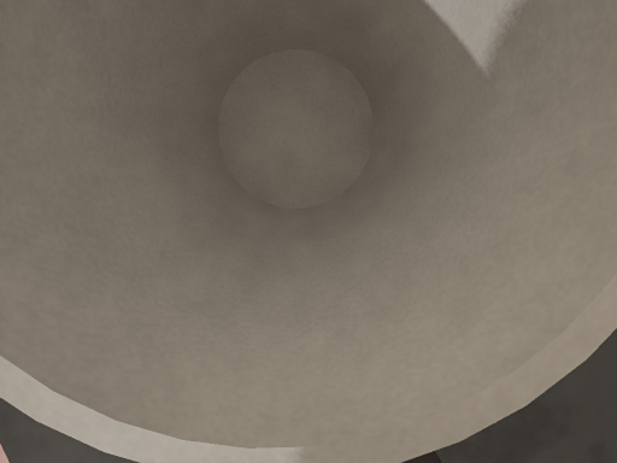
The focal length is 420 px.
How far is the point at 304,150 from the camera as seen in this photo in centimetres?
11.1

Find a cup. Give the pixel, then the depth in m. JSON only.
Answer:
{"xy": [301, 220], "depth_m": 0.102}

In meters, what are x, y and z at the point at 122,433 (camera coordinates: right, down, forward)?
(-0.015, 0.016, 0.033)

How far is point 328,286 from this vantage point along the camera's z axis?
0.062m

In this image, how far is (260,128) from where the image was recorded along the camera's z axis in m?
0.110

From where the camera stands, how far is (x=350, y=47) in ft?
0.314

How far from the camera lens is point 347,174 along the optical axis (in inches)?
4.43

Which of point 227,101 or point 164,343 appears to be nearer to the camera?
point 164,343

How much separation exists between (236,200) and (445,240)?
0.058m

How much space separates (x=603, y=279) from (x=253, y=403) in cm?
3.1

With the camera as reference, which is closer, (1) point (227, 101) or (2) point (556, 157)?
(2) point (556, 157)

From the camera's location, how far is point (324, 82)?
10.9 cm

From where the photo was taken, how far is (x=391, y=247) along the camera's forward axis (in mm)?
65

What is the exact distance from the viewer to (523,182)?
0.151 ft

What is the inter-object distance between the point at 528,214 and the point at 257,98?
82 millimetres

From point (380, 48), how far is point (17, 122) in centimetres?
6.7

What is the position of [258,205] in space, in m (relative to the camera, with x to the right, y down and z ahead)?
(-0.013, -0.007, 0.107)
